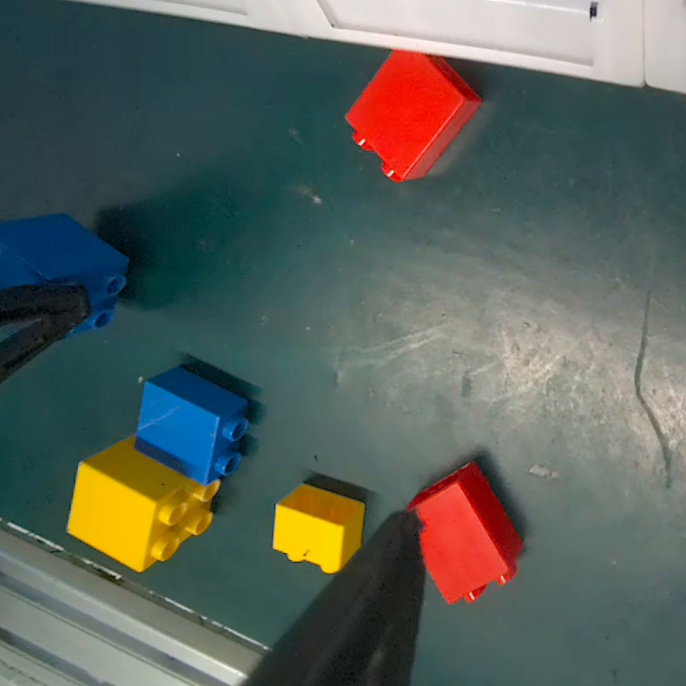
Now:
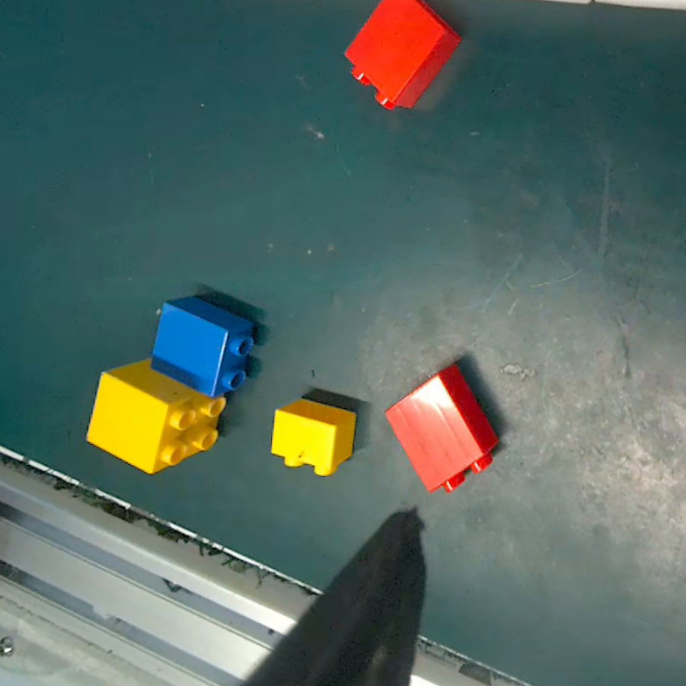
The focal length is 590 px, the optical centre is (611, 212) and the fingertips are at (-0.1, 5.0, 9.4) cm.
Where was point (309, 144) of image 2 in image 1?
[304, 209]
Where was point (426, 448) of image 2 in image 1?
[444, 556]
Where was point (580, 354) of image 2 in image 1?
[616, 460]
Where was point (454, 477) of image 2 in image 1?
[476, 588]
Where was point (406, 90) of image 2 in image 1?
[418, 163]
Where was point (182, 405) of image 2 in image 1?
[171, 499]
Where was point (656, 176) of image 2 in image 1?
out of view
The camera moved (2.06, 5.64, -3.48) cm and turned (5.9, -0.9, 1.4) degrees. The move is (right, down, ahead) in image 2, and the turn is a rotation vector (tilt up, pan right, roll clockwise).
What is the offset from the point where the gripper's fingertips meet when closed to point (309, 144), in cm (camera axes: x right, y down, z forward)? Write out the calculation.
Match in image 1: (304, 209)
Lens distortion: small
With the camera's turn undone = (304, 209) rotated by (-5.9, 0.9, -1.4) degrees = (315, 277)
Parallax in y = 277 - 144 = 133 px
Pixels from centre = 277 - 212 = 65 px
Depth = (focal length · move down - pixels from centre · move ahead) / parallax = (590 · 5.64 - 65 · (-3.48)) / 133 = (3327.6 - (-226.2)) / 133 = 3553.8 / 133 = 26.7 cm
Right of the camera ≈ -13.7 cm
Down from the camera ≈ -2.9 cm
Offset = (right, down, depth) - fingertips = (-13.7, -2.9, 26.7) - (-0.1, 5.0, 9.4) = (-13.6, -7.9, 17.3) cm
Between the fingers? no
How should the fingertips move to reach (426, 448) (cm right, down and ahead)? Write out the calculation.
Match in image 1: (444, 556)
Lens distortion: small
With the camera's turn undone = (444, 556) rotated by (-5.9, 0.9, -1.4) degrees = (452, 645)
Parallax in y = 645 - 448 = 197 px
Pixels from centre = 645 - 212 = 433 px
Depth = (focal length · move down - pixels from centre · move ahead) / parallax = (590 · 5.64 - 433 · (-3.48)) / 197 = (3327.6 - (-1506.84)) / 197 = 4834.44 / 197 = 24.5 cm
Right of the camera ≈ -7.7 cm
Down from the camera ≈ 9.3 cm
Offset = (right, down, depth) - fingertips = (-7.7, 9.3, 24.5) - (-0.1, 5.0, 9.4) = (-7.6, 4.3, 15.1) cm
Between the fingers? no
